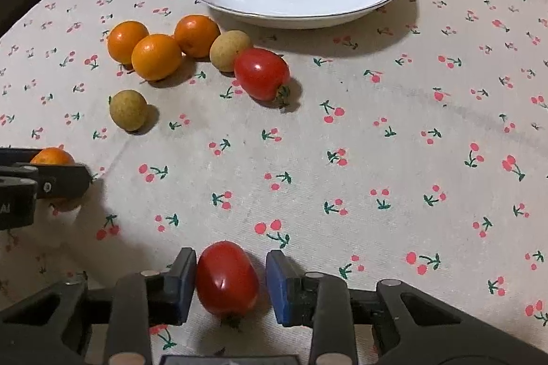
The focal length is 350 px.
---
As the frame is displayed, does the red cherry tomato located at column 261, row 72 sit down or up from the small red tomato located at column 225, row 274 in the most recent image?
Up

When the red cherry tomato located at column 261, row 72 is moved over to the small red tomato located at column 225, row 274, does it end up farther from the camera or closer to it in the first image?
Closer

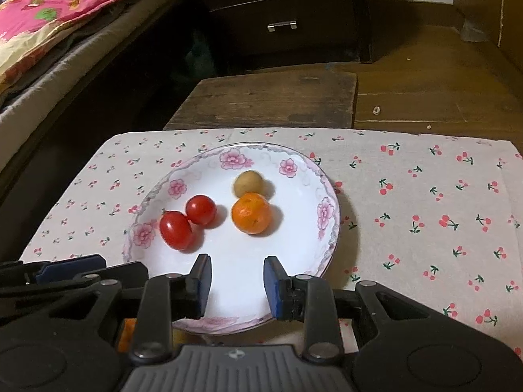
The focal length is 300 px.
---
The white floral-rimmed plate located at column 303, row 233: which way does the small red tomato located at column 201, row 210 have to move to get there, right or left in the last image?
Right

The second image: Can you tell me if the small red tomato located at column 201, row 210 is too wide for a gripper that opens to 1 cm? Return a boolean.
True

